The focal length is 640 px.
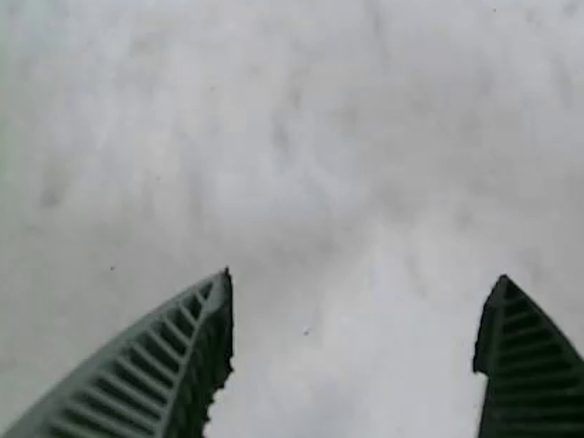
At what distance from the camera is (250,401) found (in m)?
0.171

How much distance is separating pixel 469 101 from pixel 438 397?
0.076 meters

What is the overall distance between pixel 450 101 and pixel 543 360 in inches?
3.36

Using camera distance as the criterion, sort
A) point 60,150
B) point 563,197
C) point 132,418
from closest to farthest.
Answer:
point 132,418 < point 563,197 < point 60,150

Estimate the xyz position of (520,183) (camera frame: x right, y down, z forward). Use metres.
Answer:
(0.058, -0.009, 0.164)

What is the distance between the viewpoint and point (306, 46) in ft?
0.575

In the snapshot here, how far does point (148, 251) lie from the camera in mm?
178

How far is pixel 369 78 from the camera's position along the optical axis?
0.172 metres

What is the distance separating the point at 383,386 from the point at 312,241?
0.040m

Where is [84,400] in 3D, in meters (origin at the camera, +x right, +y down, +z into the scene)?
(-0.030, 0.026, 0.094)

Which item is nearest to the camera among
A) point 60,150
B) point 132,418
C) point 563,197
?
point 132,418

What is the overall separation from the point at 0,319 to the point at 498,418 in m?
0.144

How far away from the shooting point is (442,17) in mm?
170

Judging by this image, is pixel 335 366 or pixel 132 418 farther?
pixel 335 366

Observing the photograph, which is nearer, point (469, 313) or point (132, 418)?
point (132, 418)

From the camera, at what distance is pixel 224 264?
17.4 centimetres

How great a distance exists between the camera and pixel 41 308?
182 millimetres

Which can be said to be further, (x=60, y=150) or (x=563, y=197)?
(x=60, y=150)

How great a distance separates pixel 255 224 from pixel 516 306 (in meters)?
0.079

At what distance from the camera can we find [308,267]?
6.73 inches

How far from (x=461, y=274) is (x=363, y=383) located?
1.46 inches

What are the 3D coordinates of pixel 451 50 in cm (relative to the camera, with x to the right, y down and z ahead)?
(4.2, -4.5, 16.9)

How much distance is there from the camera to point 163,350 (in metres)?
0.104
